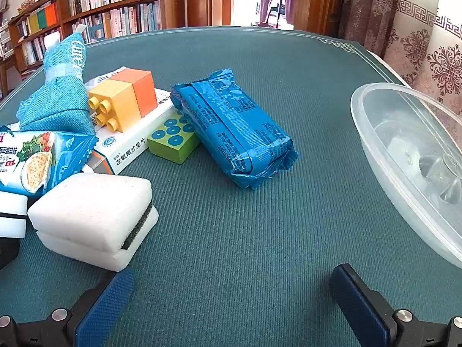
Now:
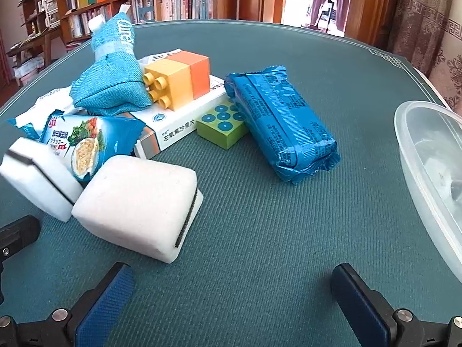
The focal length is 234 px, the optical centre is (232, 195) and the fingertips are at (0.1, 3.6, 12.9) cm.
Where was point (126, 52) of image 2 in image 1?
[76, 77]
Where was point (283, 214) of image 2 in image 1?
[246, 222]
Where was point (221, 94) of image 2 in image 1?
[168, 107]
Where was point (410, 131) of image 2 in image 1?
[369, 115]
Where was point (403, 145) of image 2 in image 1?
[362, 130]
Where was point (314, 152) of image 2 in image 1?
[269, 154]
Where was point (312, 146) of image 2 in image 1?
[266, 147]
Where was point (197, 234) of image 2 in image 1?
[161, 256]
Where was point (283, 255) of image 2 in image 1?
[252, 265]
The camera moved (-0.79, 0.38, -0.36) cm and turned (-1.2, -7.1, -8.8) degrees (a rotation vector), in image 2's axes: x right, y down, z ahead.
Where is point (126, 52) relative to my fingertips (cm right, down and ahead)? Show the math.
In image 1: (76, 77)
Lens distortion: too large to triangulate
Estimated depth ≈ 14.2 cm
Right of the camera ≈ -8.1 cm
Down from the camera ≈ -11.0 cm
From the fingertips = (right, down, depth) - fingertips = (-8.1, -11.0, 14.2) - (0.1, 3.6, 12.9) = (-8.2, -14.6, 1.3) cm
Between the fingers? no
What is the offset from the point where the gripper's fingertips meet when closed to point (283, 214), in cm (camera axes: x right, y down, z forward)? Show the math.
In image 1: (246, 222)
Lens distortion: small
Corrected for the turn = (246, 222) rotated by (1.2, 7.1, 8.8) degrees = (271, 221)
Disparity in x = 271 - 283 = -12 px
Pixels from centre = 271 - 232 = 39 px
Depth = (focal length · move right - pixels from centre · move ahead) / disparity = (234 · (-0.79) - 39 · (-0.36)) / (-12) = (-184.86 - (-14.04)) / (-12) = -170.82 / (-12) = 14.2 cm
Right of the camera = (x - centre x) · depth / focal length = (283 - 232) · 14.2 / 234 = 3.1 cm
Down from the camera = (y - centre y) · depth / focal length = (214 - 195) · 14.2 / 234 = 1.2 cm
From the fingertips = (right, down, depth) - fingertips = (3.1, 1.2, 14.2) - (0.1, 3.6, 12.9) = (3.0, -2.4, 1.3) cm
Between the fingers? no
